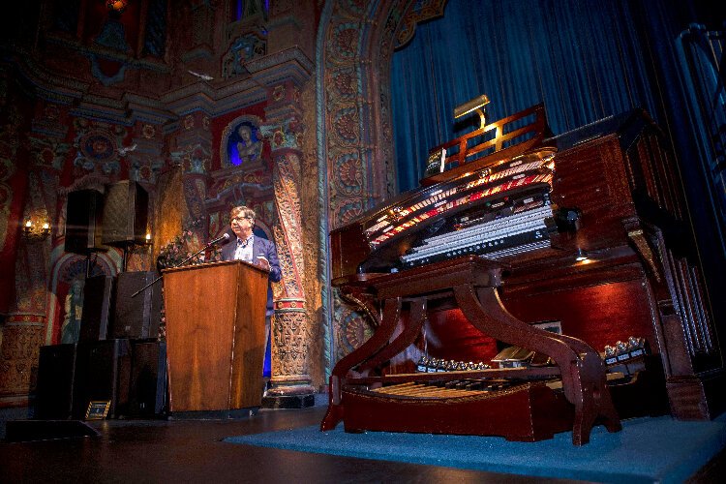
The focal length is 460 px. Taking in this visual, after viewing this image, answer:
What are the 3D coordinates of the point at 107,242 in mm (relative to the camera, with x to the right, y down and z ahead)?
(-2824, 5, 5098)

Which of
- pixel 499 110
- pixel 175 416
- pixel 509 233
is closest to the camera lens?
pixel 509 233

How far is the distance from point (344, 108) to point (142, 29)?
12.6 ft

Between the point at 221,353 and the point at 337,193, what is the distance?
2415 millimetres

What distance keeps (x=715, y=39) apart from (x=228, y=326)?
3.73 meters

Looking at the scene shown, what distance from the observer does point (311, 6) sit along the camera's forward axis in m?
5.56

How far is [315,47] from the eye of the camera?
5426 mm

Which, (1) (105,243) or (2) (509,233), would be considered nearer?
(2) (509,233)

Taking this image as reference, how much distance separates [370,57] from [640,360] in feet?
14.1

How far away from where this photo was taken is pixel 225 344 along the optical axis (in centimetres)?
276

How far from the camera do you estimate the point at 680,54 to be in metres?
3.31

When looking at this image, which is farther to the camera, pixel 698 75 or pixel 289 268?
pixel 289 268

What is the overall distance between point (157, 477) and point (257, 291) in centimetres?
191

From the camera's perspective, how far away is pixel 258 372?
3035mm

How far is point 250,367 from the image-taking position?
293cm

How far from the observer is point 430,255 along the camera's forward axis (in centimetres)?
214

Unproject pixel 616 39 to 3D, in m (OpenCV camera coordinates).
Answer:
(2.11, -1.69, 3.84)

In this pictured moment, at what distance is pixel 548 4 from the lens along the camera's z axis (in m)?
4.35

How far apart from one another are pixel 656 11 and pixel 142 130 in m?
6.07

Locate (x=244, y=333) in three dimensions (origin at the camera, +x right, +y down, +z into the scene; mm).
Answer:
(-736, 568, 2857)

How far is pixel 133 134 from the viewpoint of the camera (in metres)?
6.45

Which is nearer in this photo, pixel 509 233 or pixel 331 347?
pixel 509 233

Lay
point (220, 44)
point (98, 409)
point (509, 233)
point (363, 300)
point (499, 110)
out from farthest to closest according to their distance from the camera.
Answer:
point (220, 44) → point (499, 110) → point (98, 409) → point (363, 300) → point (509, 233)
